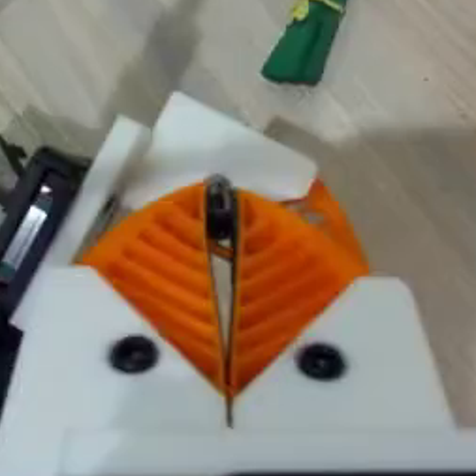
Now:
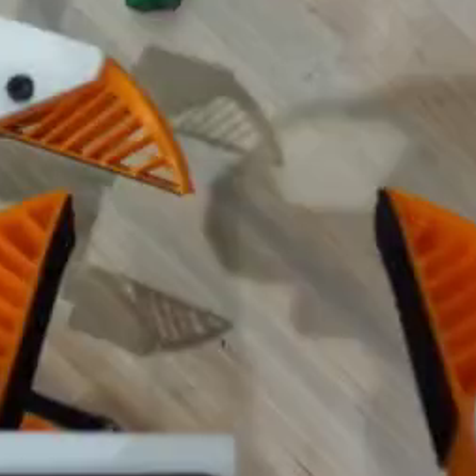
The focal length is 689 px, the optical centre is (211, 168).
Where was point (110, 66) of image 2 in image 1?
[318, 181]
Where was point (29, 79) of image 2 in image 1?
[226, 181]
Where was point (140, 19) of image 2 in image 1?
[271, 89]
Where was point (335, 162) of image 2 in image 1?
[460, 281]
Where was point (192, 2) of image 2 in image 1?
[331, 82]
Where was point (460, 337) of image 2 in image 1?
on the gripper
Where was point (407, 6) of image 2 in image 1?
out of view
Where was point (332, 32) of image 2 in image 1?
out of view
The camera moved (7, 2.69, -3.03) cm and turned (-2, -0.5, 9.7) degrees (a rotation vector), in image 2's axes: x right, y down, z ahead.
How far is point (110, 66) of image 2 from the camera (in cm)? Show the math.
In image 1: (318, 181)
Lens distortion: small
Without the rotation = (318, 181) rotated by (2, 0.5, -9.7) degrees = (323, 138)
Disparity in x = 323 - 110 = 213 px
Pixels from centre = 323 - 211 = 112 px
Depth = (focal length · move right - pixels from centre · move ahead) / disparity = (689 · 7 - 112 · (-3.03)) / 213 = (4823 - (-339.36)) / 213 = 5162.36 / 213 = 24.2 cm
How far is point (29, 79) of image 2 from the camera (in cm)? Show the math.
In image 1: (226, 181)
Lens distortion: small
Without the rotation = (226, 181) rotated by (2, 0.5, -9.7) degrees = (232, 154)
Disparity in x = 232 - 29 = 203 px
Pixels from centre = 232 - 211 = 21 px
Depth = (focal length · move right - pixels from centre · move ahead) / disparity = (689 · 7 - 21 · (-3.03)) / 203 = (4823 - (-63.63)) / 203 = 4886.63 / 203 = 24.1 cm
